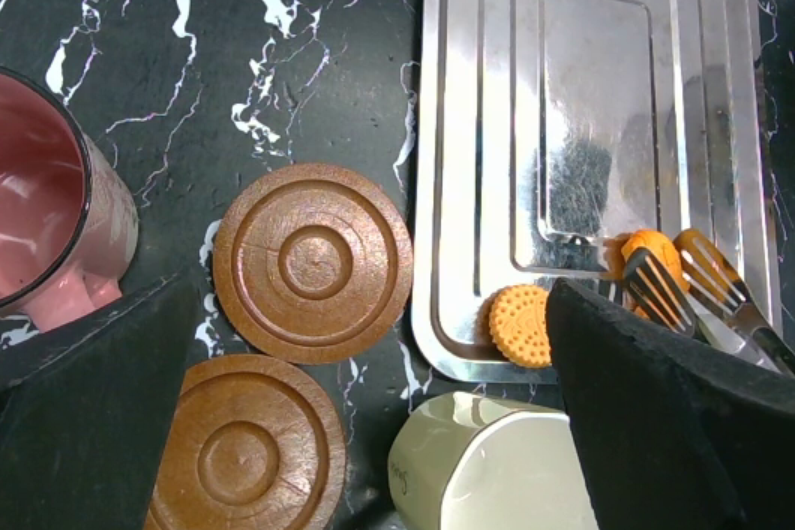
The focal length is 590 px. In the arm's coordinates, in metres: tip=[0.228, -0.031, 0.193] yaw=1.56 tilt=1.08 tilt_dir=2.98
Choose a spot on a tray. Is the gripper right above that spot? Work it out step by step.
Tray: pixel (591, 35)
Going straight down, the gripper lands at: (290, 304)
Error right in the picture ≈ 0.201 m
Error up in the picture ≈ 0.184 m
Picture right, in the arm's axes = (cos(yaw), sin(yaw)) = (cos(1.56), sin(1.56)) = (0.011, 1.000)
Picture up, in the arm's axes = (-sin(yaw), cos(yaw)) = (-1.000, 0.011)
Move = error right × picture right + error up × picture up = 0.201 × (0.011, 1.000) + 0.184 × (-1.000, 0.011) = (-0.182, 0.203) m
New position = tip + move = (0.228, -0.031) + (-0.182, 0.203) = (0.046, 0.172) m
Length of the move = √((-0.182)² + 0.203²) = 0.273 m
Lined up (within 0.02 m)? 0.273 ≥ 0.02, so no
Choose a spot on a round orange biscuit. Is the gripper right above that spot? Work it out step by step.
Round orange biscuit: pixel (518, 311)
Going straight down, the gripper lands at: (290, 304)
Error right in the picture ≈ 0.129 m
Error up in the picture ≈ -0.003 m
Picture right, in the arm's axes = (cos(yaw), sin(yaw)) = (cos(1.56), sin(1.56)) = (0.011, 1.000)
Picture up, in the arm's axes = (-sin(yaw), cos(yaw)) = (-1.000, 0.011)
Move = error right × picture right + error up × picture up = 0.129 × (0.011, 1.000) + (-0.003) × (-1.000, 0.011) = (0.004, 0.129) m
New position = tip + move = (0.228, -0.031) + (0.004, 0.129) = (0.232, 0.098) m
Length of the move = √(0.004² + 0.129²) = 0.129 m
Lined up (within 0.02 m)? 0.129 ≥ 0.02, so no
